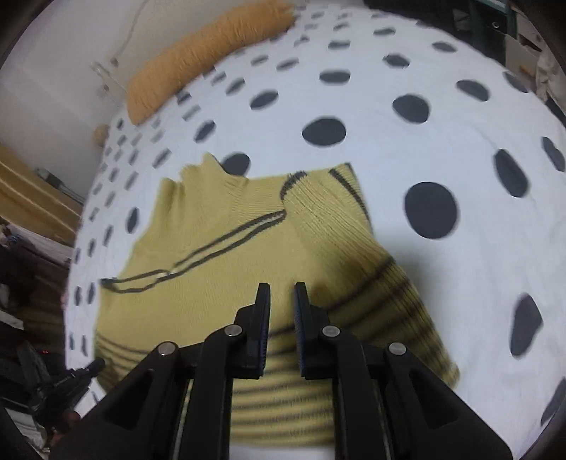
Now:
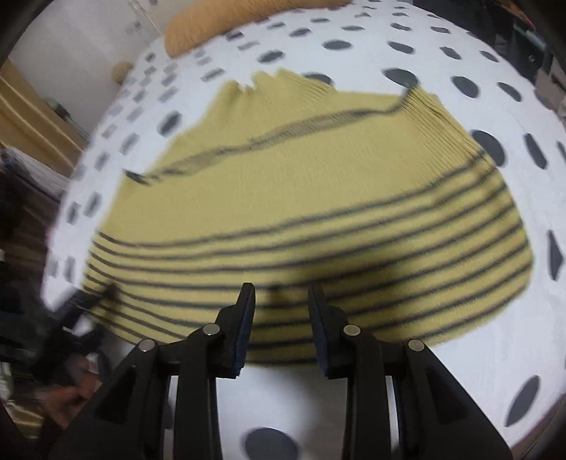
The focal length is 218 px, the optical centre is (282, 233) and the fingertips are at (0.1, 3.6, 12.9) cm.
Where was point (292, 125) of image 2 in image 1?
[211, 240]
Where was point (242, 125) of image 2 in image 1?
[176, 236]
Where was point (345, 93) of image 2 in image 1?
[258, 182]
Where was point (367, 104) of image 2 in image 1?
[274, 202]
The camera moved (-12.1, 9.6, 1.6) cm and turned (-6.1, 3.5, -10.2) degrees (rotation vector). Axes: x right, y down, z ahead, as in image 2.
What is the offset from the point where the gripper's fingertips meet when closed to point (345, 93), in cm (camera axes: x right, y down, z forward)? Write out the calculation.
In image 1: (258, 182)
Lens distortion: too large to triangulate
Depth ≈ 24.2 cm
Right of the camera ≈ 8.5 cm
Down from the camera ≈ -19.0 cm
From the fingertips = (right, down, depth) − fingertips = (8.5, -19.0, 24.2) − (0.1, 3.6, 12.9) = (8.4, -22.6, 11.3) cm
Between the fingers? no
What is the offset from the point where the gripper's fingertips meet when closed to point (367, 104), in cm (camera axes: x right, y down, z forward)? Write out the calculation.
In image 1: (274, 202)
Lens distortion: too large to triangulate
Depth ≈ 22.1 cm
Right of the camera ≈ 10.5 cm
Down from the camera ≈ -15.9 cm
From the fingertips = (right, down, depth) − fingertips = (10.5, -15.9, 22.1) − (0.1, 3.6, 12.9) = (10.4, -19.5, 9.2) cm
Between the fingers? no
